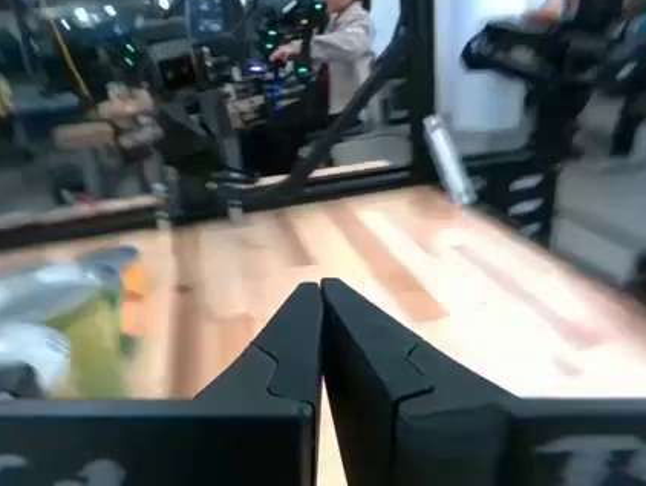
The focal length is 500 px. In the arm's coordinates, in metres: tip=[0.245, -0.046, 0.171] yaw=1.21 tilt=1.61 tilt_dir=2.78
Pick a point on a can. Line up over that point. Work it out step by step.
Can: pixel (57, 295)
Where the gripper would land: below the image
Gap right in the image ≈ -0.122 m
Gap up in the image ≈ 0.125 m
Image right, in the arm's axes = (cos(yaw), sin(yaw)) = (cos(1.21), sin(1.21)) = (0.353, 0.936)
Image up, in the arm's axes = (-sin(yaw), cos(yaw)) = (-0.936, 0.353)
Move = gap right × image right + gap up × image up = -0.122 × (0.353, 0.936) + 0.125 × (-0.936, 0.353) = (-0.160, -0.070) m
Target = tip + move = (0.245, -0.046) + (-0.160, -0.070) = (0.085, -0.116) m
Length of the move = √((-0.160)² + (-0.070)²) = 0.175 m
Lined up to begin with (within 0.02 m)? 0.175 ≥ 0.02, so no
